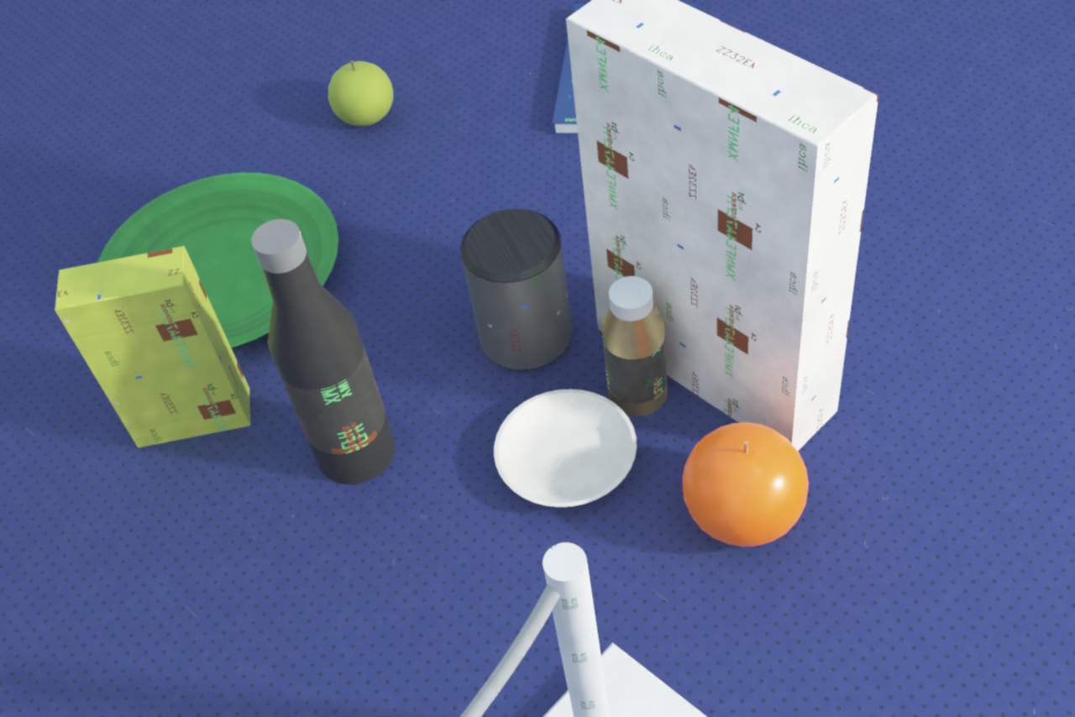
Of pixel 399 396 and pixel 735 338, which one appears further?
pixel 399 396

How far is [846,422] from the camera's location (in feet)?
3.05

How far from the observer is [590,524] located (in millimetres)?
898

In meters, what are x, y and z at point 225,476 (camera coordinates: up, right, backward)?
(-0.089, -0.235, -0.957)

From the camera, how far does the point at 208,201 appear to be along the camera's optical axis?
1133 mm

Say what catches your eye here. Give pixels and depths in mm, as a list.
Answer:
- bottle [322,362]: 833 mm

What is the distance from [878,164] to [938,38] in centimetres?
18.4

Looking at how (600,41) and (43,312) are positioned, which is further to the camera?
(43,312)

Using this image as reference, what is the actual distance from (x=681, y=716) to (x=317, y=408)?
31.5 cm

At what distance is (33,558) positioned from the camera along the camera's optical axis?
929 millimetres

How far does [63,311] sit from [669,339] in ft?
1.39

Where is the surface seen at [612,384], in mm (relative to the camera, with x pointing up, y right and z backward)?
(-19, 55, -937)

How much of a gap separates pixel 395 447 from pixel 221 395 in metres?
0.14

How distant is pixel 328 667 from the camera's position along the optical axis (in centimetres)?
84.9

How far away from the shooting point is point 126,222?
1.11 m

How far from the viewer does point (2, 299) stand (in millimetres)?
1102

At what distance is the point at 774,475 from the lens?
823 millimetres

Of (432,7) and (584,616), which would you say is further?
(432,7)
